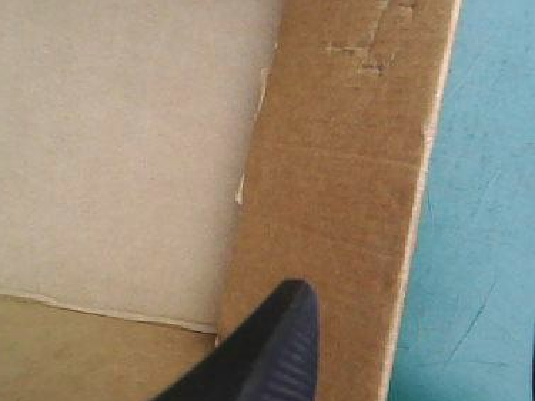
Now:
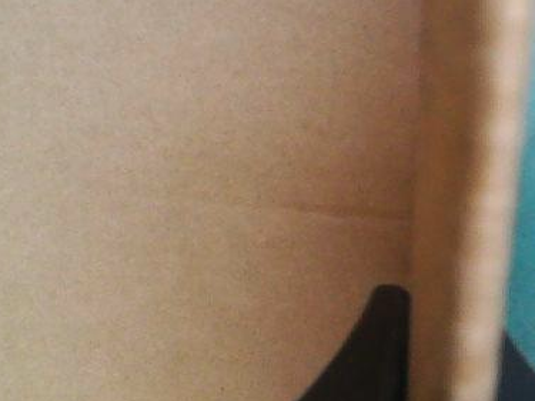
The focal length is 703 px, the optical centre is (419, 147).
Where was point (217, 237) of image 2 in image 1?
[130, 101]
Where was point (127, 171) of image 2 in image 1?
[91, 62]
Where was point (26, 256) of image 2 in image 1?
[26, 95]
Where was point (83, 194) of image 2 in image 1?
[65, 70]
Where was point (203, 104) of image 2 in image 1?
[137, 37]
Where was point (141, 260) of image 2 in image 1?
[88, 107]
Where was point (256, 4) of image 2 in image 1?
out of view
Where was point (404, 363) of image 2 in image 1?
on the gripper
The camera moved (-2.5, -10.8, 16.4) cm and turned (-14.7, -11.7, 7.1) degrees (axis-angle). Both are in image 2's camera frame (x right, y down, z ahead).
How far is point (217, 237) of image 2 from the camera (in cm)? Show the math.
Same point in image 1: (130, 101)
Lens distortion: small
Without the rotation = (130, 101) rotated by (14.7, 11.7, -7.1) degrees = (264, -51)
Parallax in y = -51 - 237 = -288 px
Pixels from centre = -51 - 147 = -198 px
Depth = (focal length × move down - pixels from centre × move ahead) / parallax = (703 × (-10.8) - (-198) × 16.4) / (-288) = (-7592.4 - (-3247.2)) / (-288) = -4345.2 / (-288) = 15.1 cm
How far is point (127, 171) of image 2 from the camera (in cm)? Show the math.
Same point in image 1: (91, 62)
Lens distortion: small
Without the rotation = (91, 62) rotated by (14.7, 11.7, -7.1) degrees = (221, -84)
Parallax in y = -84 - 171 = -255 px
Pixels from centre = -84 - 147 = -231 px
Depth = (focal length × move down - pixels from centre × move ahead) / parallax = (703 × (-10.8) - (-231) × 16.4) / (-255) = (-7592.4 - (-3788.4)) / (-255) = -3804 / (-255) = 14.9 cm
